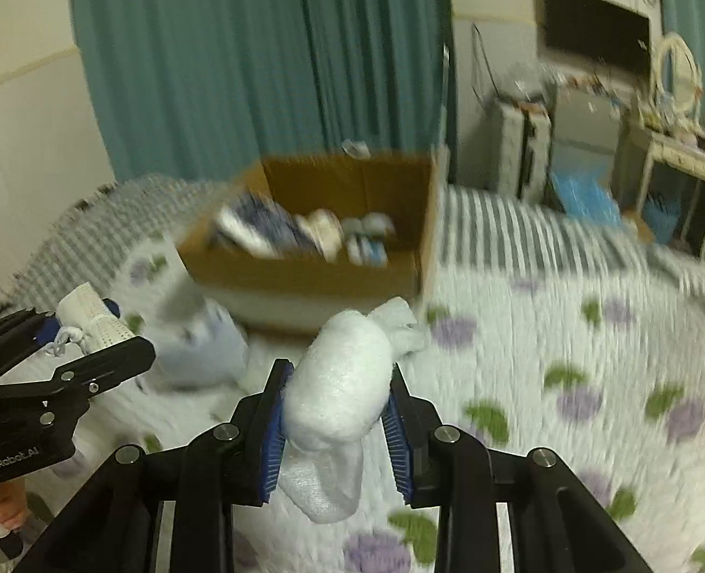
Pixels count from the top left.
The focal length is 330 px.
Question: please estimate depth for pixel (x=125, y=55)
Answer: ~66.9 centimetres.

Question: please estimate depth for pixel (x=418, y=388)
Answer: ~26.8 centimetres.

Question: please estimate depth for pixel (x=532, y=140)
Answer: ~135.2 centimetres.

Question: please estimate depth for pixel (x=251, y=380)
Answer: ~28.6 centimetres.

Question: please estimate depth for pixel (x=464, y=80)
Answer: ~160.0 centimetres.

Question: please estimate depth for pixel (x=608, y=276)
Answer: ~31.0 centimetres.

